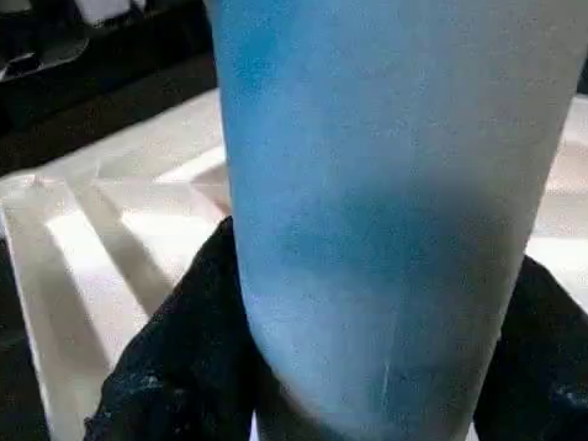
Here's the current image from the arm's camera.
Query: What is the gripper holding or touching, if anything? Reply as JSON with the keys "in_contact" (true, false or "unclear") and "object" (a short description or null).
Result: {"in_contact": "unclear", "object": "smooth pale blue and grey tapered object between the gripper's fingers"}
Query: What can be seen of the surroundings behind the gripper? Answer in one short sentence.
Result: There is a pale, open tray-like or box-like item with bright patches of light on it, against a dark background.
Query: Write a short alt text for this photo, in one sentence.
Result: A blurry close-up of a smooth, pale blue and grey object that narrows toward the bottom, between two black gripper fingers.
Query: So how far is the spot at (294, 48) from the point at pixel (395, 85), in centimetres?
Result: 1 cm
